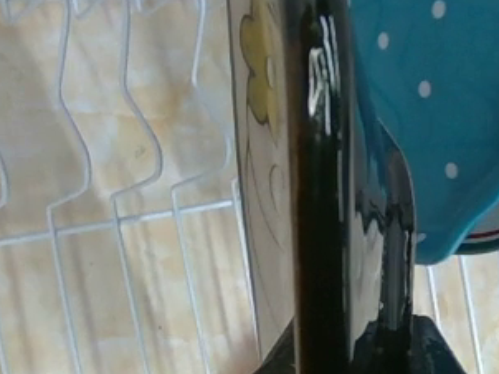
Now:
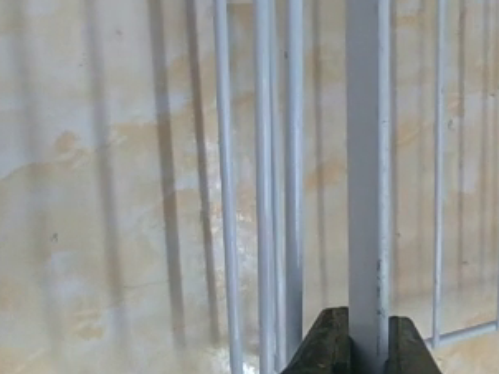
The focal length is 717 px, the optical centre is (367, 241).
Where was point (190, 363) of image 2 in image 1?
out of view
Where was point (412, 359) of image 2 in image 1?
on the gripper
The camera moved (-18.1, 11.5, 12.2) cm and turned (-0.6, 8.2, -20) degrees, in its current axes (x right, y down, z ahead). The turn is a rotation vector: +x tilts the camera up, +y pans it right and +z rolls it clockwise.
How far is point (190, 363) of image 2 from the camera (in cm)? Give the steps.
Match in image 1: out of view, so can't triangulate
Estimated depth: about 22.4 cm
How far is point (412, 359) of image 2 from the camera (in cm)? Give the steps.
Match in image 1: it moves with the camera, so can't triangulate
Estimated depth: about 11.2 cm
